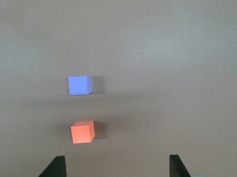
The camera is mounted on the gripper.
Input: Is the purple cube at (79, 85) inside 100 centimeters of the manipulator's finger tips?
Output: Yes.
